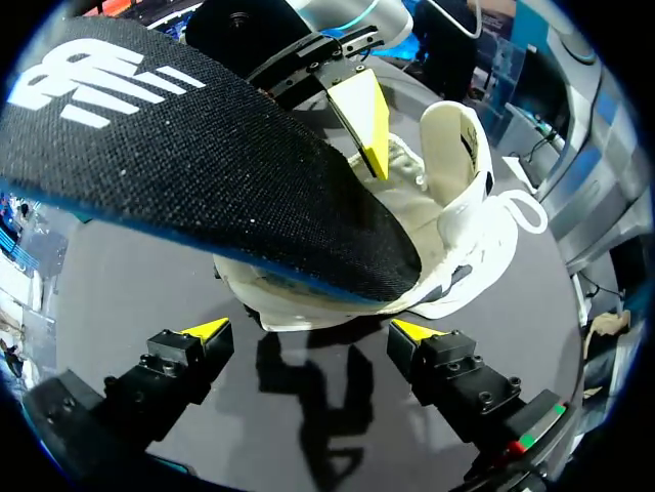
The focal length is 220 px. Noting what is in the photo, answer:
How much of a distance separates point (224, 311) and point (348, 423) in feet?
0.51

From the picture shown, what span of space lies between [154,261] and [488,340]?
397mm

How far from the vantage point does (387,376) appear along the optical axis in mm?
158

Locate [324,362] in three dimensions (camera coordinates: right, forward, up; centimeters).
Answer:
(0.3, 16.7, -10.0)

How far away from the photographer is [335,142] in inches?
11.65

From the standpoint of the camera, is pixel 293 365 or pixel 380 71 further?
pixel 380 71

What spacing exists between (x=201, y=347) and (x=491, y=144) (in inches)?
21.99

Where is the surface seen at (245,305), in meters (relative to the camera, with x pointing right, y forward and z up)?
(-0.070, 0.187, -0.056)

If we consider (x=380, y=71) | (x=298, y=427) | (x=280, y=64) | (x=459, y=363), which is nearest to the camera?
(x=459, y=363)

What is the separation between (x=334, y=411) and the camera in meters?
0.14

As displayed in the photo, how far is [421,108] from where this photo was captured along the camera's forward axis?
0.37m

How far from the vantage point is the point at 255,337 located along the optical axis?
6.94 inches

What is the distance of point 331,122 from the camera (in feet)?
1.07

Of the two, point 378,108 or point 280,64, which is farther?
point 280,64

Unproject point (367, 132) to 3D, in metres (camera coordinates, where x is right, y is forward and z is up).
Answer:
(0.016, 0.065, 0.038)

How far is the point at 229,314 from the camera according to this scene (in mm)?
186

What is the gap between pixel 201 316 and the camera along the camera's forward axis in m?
0.18

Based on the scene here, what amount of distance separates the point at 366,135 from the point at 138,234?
32.5 cm

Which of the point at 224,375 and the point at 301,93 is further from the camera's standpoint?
the point at 224,375

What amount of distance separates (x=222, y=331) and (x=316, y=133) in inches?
12.15

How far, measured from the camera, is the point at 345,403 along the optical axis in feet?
0.49

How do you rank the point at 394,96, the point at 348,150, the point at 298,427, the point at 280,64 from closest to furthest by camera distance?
the point at 280,64, the point at 298,427, the point at 348,150, the point at 394,96
